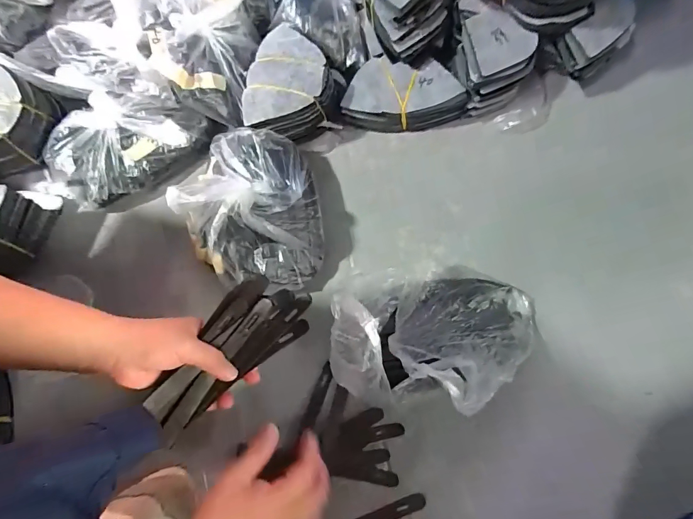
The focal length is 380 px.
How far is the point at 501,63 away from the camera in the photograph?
1.623 ft

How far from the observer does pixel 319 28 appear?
54.2 cm

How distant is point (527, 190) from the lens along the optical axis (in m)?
0.597

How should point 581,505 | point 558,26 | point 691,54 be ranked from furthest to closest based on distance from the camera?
point 691,54, point 558,26, point 581,505

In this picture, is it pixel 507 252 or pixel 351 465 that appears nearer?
pixel 351 465

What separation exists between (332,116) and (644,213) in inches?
19.13

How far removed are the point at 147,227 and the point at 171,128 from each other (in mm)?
143

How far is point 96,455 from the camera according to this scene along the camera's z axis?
8.66 inches

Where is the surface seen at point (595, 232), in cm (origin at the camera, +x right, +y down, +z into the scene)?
(39.1, -4.2, 60.0)

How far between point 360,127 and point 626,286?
18.99 inches

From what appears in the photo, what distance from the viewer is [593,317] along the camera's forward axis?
0.616 meters

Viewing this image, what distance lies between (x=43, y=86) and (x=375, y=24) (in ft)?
1.572

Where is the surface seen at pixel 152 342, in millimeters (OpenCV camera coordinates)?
(-172, 74, 339)

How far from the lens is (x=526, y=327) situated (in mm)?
474

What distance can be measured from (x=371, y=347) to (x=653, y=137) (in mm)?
552

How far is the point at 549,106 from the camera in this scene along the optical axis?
555mm

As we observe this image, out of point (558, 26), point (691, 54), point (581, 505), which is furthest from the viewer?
point (691, 54)

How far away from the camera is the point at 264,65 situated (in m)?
0.512

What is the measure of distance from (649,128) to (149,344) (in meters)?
0.697

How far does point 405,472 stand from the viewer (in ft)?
1.469

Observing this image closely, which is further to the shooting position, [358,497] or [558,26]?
[558,26]

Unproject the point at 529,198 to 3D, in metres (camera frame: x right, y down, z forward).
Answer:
(0.288, -0.096, 0.602)
